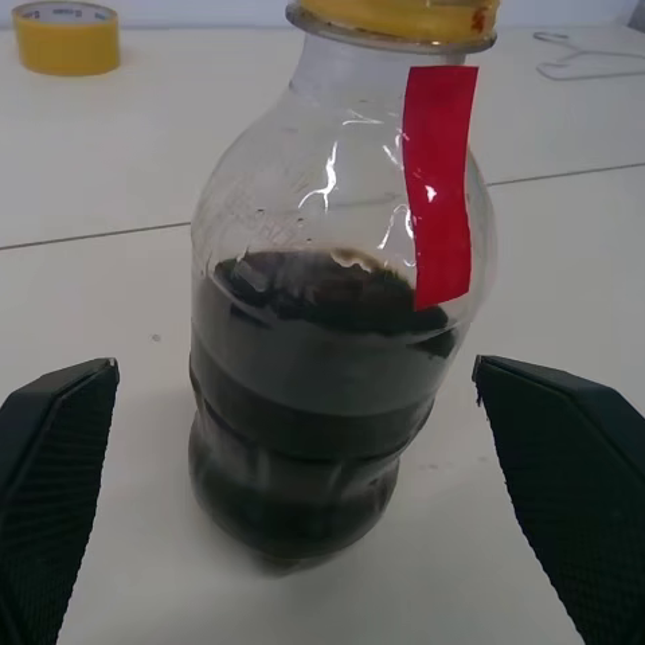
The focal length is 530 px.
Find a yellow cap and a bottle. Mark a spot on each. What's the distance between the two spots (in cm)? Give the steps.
Yellow cap: at (421, 20), depth ~ 7.3 cm
Bottle: at (323, 355), depth ~ 9.6 cm
Difference across the image ~ 4.9 cm
Depth difference = 9.6 - 7.3 = 2.3 cm
Total distance = sqrt(difference across the image**2 + depth difference**2) = sqrt(4.9**2 + 2.3**2) = 5.4 cm
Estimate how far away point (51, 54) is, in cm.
39.1
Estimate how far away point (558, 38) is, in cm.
66.3
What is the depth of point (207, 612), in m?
0.134
